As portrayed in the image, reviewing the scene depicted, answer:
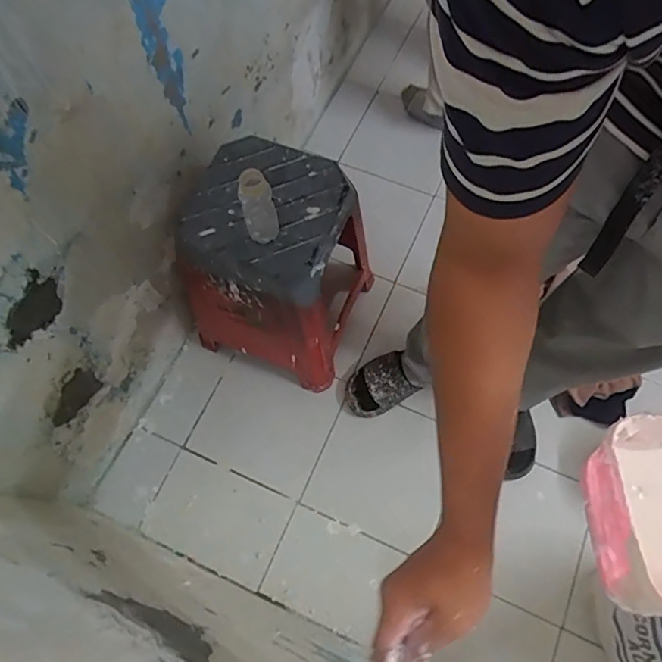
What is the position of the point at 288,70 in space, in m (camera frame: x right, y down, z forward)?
(-0.110, -0.669, 1.330)

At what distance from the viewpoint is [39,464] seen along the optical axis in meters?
0.928

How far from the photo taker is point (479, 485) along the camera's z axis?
0.430 meters

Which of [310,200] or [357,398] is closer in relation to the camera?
[310,200]

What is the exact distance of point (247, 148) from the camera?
3.208ft

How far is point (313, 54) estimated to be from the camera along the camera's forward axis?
1.438 meters

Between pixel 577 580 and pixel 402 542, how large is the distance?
37.7 cm

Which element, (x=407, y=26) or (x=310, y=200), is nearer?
(x=310, y=200)

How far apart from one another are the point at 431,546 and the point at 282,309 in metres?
0.598

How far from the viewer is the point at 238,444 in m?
1.221

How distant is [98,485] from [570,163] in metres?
1.159

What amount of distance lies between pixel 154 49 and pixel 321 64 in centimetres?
80.1

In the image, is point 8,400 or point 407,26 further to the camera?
point 407,26

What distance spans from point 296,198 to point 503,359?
62.0 cm

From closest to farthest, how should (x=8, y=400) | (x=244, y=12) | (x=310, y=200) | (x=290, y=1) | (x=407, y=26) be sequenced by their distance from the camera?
(x=8, y=400) < (x=310, y=200) < (x=244, y=12) < (x=290, y=1) < (x=407, y=26)

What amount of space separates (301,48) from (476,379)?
48.36 inches

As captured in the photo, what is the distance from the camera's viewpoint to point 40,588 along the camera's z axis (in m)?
0.536

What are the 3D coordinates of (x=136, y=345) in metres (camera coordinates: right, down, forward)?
(-0.412, 0.030, 1.096)

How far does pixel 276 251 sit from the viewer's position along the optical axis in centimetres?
89.5

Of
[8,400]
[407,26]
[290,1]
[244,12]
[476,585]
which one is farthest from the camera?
[407,26]

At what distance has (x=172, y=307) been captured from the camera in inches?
47.35

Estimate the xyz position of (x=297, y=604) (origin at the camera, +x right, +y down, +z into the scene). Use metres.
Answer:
(-0.071, 0.573, 1.082)

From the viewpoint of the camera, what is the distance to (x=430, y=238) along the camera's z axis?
1.428m
